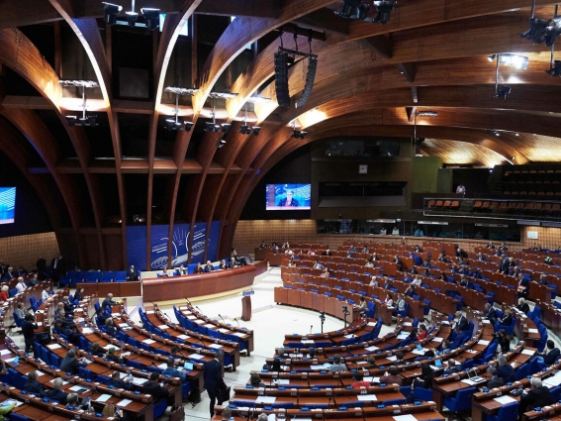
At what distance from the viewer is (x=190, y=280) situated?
22.0 meters

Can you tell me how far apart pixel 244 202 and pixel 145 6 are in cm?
1986

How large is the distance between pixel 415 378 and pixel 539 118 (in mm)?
20486

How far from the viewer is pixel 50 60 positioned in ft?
63.8

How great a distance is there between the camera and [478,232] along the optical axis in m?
31.3

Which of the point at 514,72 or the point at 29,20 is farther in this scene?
the point at 514,72

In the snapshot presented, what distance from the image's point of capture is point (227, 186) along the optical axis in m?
28.8

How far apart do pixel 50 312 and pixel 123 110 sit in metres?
7.91

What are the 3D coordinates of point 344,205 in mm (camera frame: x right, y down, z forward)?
(4641, -360, 34937)

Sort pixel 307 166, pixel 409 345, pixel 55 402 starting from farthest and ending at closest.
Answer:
pixel 307 166, pixel 409 345, pixel 55 402

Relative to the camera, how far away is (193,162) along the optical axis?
81.6ft

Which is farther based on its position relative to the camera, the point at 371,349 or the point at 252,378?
the point at 371,349

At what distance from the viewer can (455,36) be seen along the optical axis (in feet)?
45.3

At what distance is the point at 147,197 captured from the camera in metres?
23.3

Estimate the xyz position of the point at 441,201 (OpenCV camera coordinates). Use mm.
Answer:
(10852, -601, 32485)

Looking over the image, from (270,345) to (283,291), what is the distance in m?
5.38

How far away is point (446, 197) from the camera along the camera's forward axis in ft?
106

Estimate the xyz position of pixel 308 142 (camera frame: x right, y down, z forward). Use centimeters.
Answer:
(190, -467, 3315)

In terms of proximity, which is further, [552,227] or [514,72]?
[552,227]

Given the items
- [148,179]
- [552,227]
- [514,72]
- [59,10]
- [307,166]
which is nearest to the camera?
[59,10]

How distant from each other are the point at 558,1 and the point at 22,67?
14412 millimetres

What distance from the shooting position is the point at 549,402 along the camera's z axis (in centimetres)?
888

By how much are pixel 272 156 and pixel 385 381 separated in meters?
22.0
